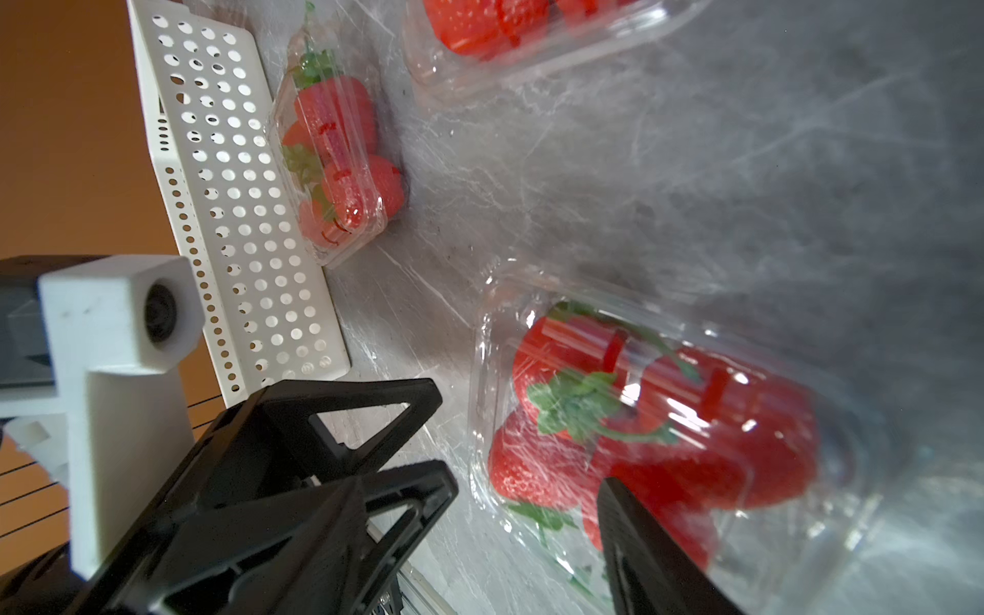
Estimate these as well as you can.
In the left-right direction, the white perforated basket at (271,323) is displaced from the claw by 175 mm left.
The end effector reaches the container at (616,389) with its fingertips after moving 38 mm right, 21 mm up and 17 mm forward.
If you compare the strawberry at (538,464) and the strawberry-filled clamshell at (336,157), the one nearest the gripper jaws is the strawberry.
The approach depth from the fingertips to the white perforated basket is about 182 mm.
